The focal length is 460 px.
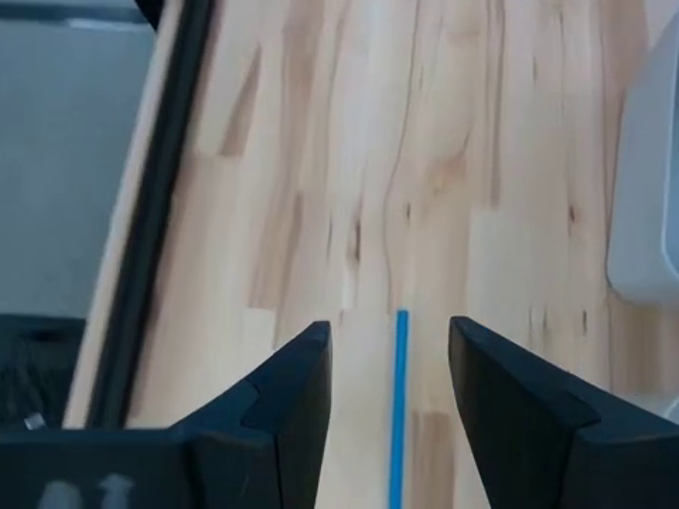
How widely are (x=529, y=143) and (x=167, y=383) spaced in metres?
0.32

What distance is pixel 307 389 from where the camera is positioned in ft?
0.24

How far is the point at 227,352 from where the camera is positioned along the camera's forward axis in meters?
0.33

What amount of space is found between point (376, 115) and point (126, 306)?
236 millimetres

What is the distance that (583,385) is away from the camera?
0.229 ft

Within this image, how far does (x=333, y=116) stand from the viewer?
365mm

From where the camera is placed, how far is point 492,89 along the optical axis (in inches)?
14.10

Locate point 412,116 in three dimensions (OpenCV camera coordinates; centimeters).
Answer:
(5.7, -10.8, 35.9)

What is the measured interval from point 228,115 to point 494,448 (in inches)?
13.74

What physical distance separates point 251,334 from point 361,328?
3.10 inches

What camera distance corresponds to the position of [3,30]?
153.3 centimetres

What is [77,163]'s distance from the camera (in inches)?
53.72

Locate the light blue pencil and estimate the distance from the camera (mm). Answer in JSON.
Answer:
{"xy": [401, 410], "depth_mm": 303}

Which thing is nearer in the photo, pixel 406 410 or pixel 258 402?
pixel 258 402

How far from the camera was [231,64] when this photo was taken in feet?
1.27

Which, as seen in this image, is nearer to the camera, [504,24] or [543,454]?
[543,454]

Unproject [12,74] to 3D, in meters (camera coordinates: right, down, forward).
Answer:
(-1.053, -0.580, 1.481)

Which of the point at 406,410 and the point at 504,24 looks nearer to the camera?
the point at 406,410
